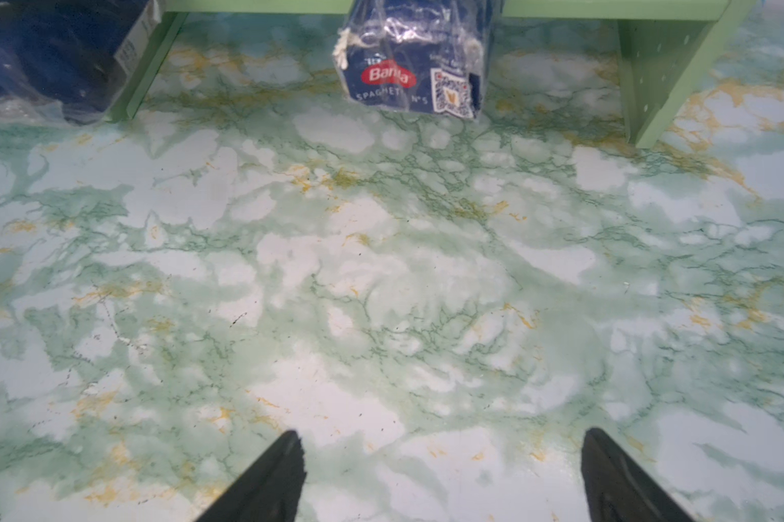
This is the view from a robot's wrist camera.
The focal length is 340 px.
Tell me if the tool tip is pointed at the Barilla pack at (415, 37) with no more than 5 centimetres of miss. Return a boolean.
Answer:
False
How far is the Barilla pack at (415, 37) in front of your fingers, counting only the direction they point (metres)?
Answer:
0.090 metres or so.
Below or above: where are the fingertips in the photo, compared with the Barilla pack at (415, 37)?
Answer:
The fingertips appear below the Barilla pack at (415, 37) in the photo.
